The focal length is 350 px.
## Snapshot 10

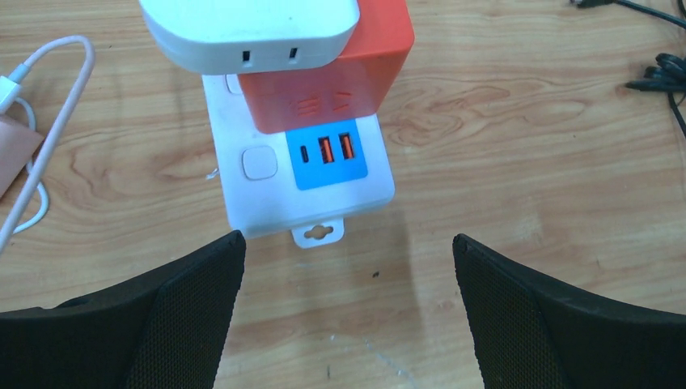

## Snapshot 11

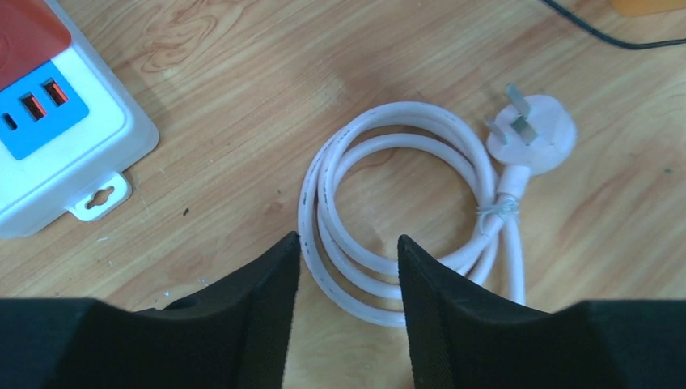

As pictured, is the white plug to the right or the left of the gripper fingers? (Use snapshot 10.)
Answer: Left
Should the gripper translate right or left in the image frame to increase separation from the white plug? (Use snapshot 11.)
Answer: Left
